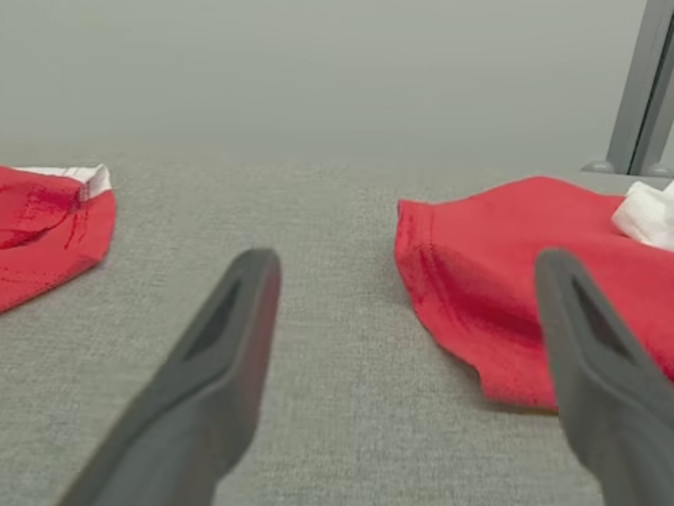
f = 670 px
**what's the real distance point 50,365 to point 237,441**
20.3 cm.

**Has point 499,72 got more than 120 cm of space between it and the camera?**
No.

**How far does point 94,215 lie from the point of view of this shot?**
34.9 cm.

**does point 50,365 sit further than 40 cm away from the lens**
No.

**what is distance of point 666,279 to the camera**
25.7 cm.

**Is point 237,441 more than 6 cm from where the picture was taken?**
Yes.

